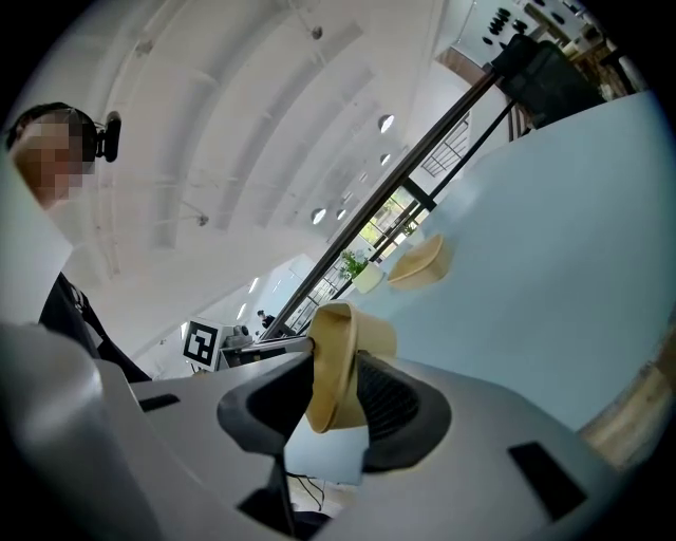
- Which object lies further away from the lens, point (380, 224) or point (229, 229)?
- point (380, 224)
- How much more depth does point (329, 211) have than point (222, 193)?
- 3.78 m
- Which is at a greater distance from the camera, point (270, 254) or point (193, 239)?
- point (270, 254)
